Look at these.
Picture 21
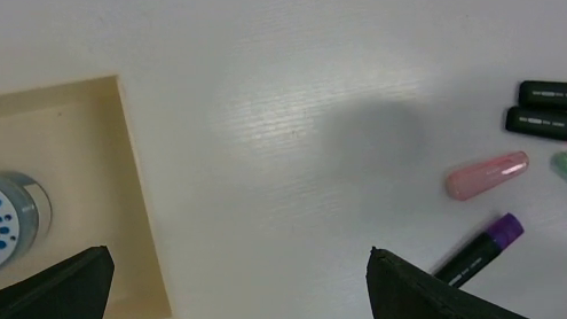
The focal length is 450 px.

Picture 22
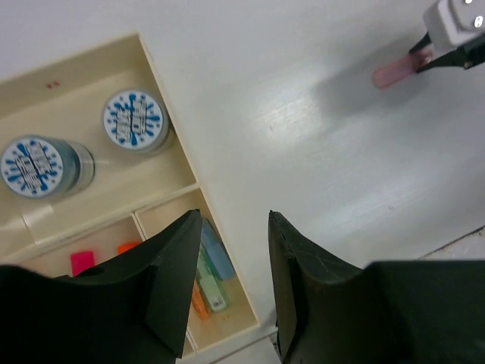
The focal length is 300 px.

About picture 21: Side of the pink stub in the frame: right.
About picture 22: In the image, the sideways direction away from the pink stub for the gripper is left.
